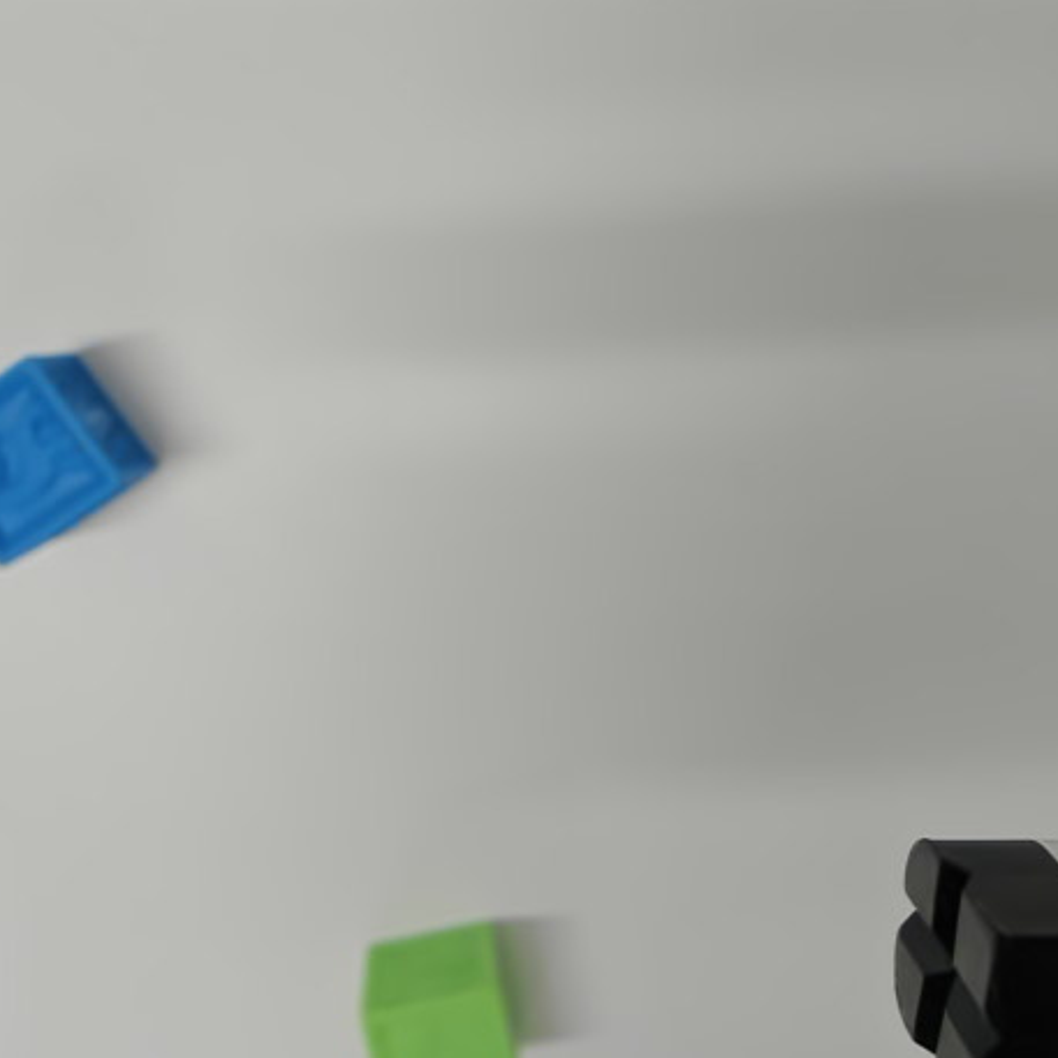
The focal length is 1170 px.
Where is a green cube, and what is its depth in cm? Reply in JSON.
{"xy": [436, 1012], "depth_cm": 44.2}
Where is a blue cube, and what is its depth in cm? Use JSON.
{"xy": [40, 447], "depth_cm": 41.0}
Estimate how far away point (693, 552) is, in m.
0.464
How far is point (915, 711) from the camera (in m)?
0.475
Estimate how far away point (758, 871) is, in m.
0.486
